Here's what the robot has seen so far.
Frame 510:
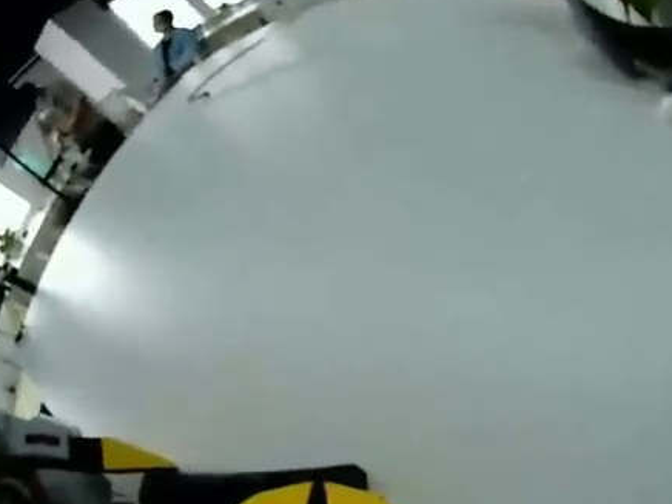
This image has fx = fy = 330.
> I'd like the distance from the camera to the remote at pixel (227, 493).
Approximately 122 mm.
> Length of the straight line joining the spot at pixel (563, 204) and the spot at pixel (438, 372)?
Approximately 119 mm.
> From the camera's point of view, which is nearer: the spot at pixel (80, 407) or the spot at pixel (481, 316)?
The spot at pixel (481, 316).
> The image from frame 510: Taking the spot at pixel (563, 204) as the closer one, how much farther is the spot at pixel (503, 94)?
Approximately 73 mm.
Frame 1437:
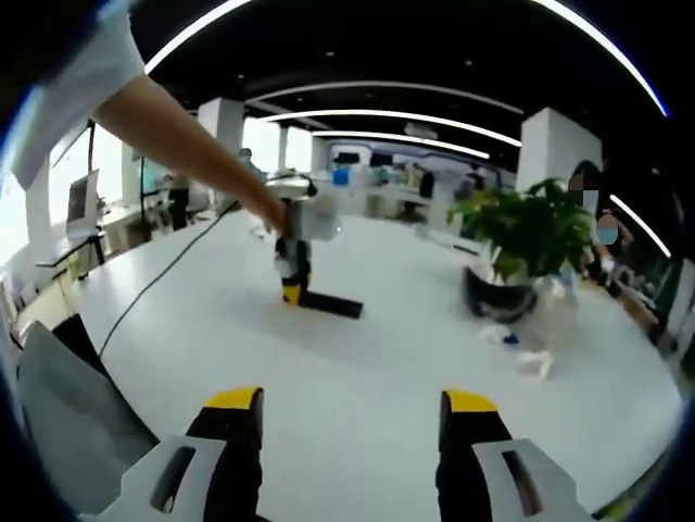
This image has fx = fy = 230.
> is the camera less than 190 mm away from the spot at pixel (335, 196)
No.
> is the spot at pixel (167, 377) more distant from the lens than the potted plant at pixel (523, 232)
No.
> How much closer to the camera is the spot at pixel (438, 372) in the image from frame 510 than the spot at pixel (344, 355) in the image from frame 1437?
183 mm.
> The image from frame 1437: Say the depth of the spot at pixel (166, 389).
Approximately 201 mm.
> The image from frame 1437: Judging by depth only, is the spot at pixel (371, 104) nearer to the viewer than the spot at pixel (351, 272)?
No.
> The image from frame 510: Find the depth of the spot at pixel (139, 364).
Approximately 218 mm.
